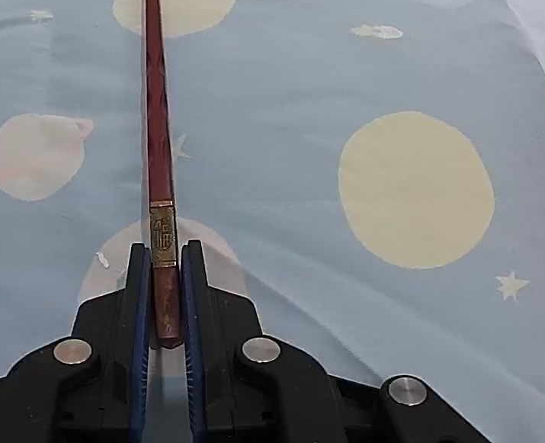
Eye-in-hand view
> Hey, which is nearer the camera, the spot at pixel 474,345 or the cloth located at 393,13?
spot at pixel 474,345
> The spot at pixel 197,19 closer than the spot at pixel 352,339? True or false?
False
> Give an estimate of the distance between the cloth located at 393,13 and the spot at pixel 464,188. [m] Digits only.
0.080
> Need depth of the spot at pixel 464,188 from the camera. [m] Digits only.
0.144
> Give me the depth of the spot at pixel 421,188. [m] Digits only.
0.144
